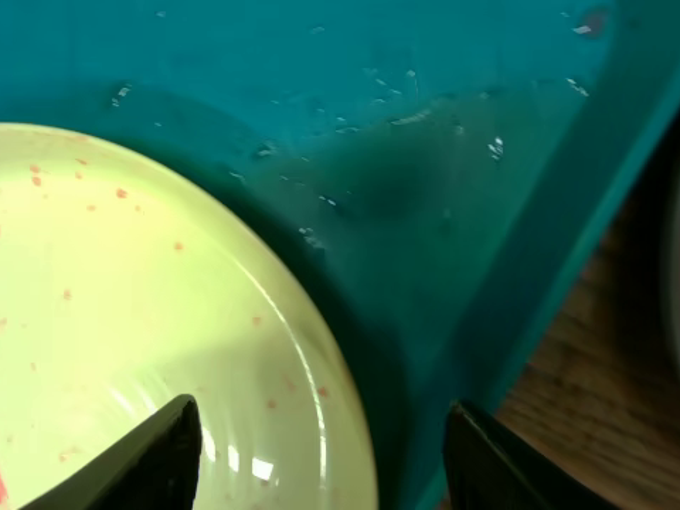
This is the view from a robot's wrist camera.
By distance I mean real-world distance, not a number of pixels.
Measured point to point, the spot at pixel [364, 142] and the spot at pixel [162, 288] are 6.7 centimetres apart.
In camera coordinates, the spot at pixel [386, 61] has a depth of 11.8 centimetres.
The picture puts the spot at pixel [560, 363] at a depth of 12.8 centimetres.
